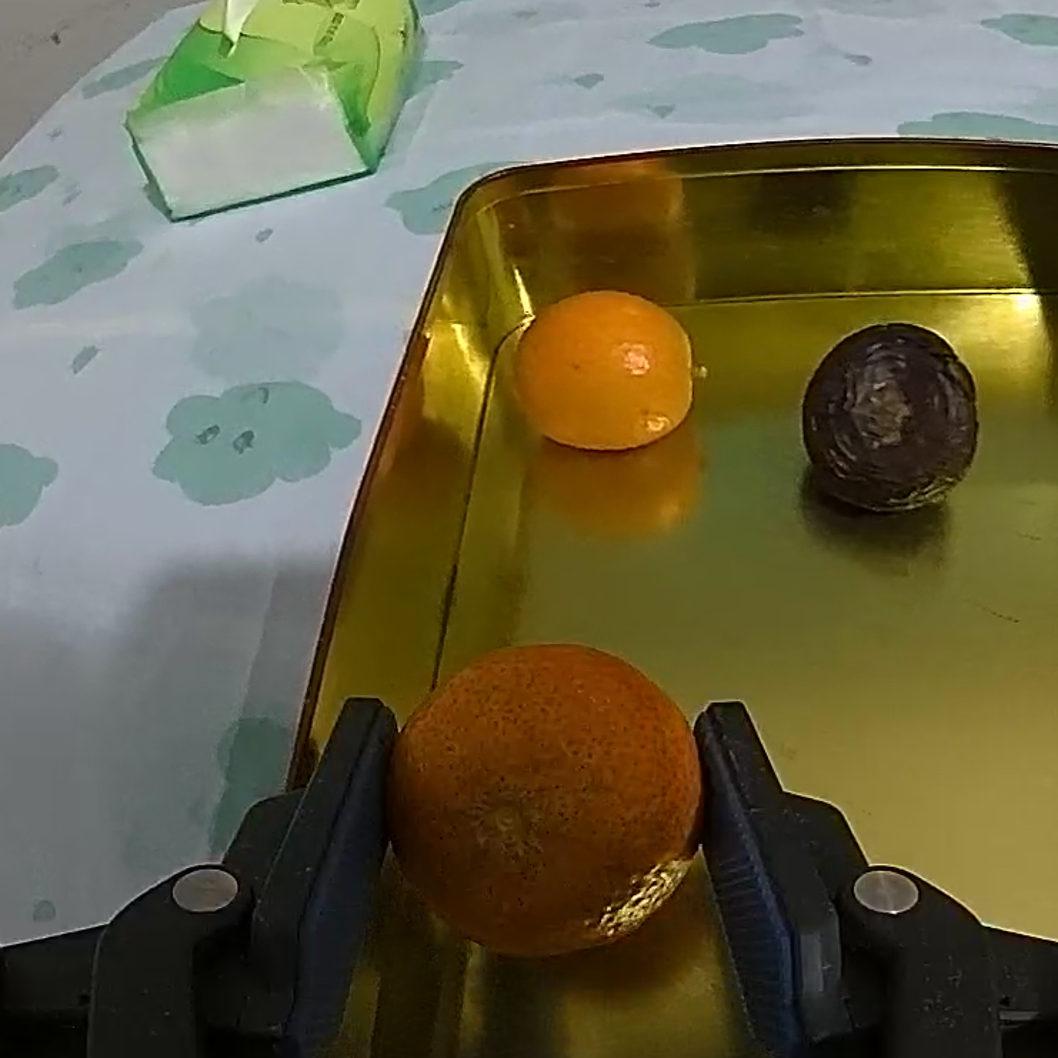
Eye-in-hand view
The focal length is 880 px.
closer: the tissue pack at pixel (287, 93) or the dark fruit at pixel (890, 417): dark fruit
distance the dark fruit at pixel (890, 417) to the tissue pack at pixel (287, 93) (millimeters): 243
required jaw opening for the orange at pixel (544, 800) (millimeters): 39
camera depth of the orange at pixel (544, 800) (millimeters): 98
